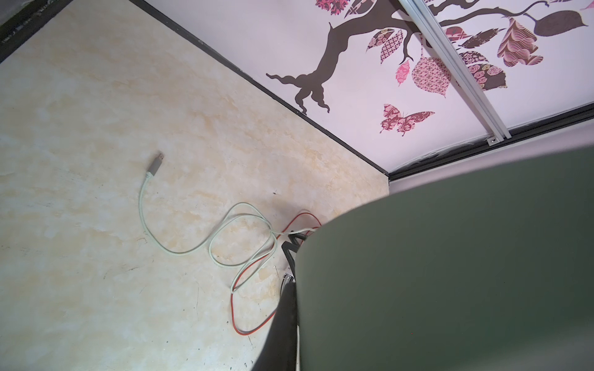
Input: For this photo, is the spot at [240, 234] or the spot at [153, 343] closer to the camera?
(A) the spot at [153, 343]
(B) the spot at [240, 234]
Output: (A) the spot at [153, 343]
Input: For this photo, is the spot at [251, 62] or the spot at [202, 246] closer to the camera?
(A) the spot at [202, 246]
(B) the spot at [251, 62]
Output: (A) the spot at [202, 246]
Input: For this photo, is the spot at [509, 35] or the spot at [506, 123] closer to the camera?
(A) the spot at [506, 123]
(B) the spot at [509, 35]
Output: (B) the spot at [509, 35]
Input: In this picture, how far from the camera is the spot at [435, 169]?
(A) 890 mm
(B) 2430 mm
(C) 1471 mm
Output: (A) 890 mm
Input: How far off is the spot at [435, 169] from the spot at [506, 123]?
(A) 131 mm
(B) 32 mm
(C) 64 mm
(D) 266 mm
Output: (D) 266 mm
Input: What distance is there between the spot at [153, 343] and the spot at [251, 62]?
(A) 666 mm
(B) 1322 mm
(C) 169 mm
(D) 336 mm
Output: (A) 666 mm
